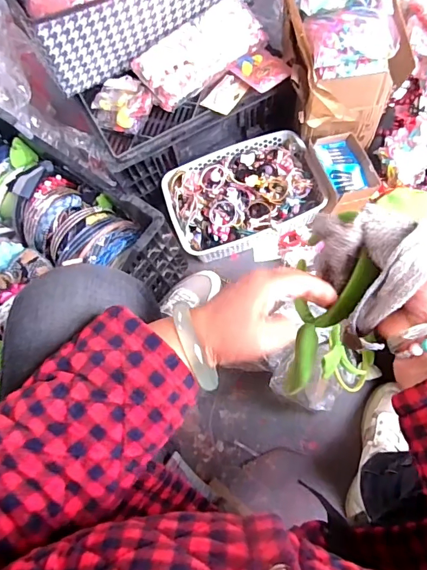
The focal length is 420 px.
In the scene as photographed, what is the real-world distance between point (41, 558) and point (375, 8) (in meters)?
0.79

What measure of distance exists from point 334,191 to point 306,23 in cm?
28.4

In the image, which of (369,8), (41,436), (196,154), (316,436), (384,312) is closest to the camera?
(41,436)

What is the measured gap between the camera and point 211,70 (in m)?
0.72

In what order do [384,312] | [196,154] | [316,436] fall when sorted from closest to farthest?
[384,312] → [316,436] → [196,154]

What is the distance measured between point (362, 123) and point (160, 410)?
0.69 meters

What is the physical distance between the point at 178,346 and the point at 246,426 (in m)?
0.51

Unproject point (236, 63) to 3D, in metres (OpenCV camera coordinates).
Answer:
(0.045, -0.414, 0.765)

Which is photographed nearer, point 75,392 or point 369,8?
point 75,392

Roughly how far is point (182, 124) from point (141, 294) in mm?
450

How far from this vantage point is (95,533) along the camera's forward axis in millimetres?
259

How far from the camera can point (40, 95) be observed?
1.08m

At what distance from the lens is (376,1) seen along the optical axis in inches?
24.74

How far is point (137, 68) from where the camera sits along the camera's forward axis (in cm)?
71.5

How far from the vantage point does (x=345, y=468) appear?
0.74 metres

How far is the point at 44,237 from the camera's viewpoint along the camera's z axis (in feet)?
2.46

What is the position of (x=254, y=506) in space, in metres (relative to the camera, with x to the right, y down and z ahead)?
(0.073, 0.378, 0.736)

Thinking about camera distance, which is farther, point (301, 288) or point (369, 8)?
point (369, 8)

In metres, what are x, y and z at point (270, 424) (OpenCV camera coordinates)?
(0.108, 0.254, 0.780)

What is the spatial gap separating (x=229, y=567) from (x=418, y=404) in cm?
16.3

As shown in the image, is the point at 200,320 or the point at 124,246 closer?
the point at 200,320

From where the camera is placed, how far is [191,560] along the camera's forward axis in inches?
9.15

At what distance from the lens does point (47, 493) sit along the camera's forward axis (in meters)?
0.28
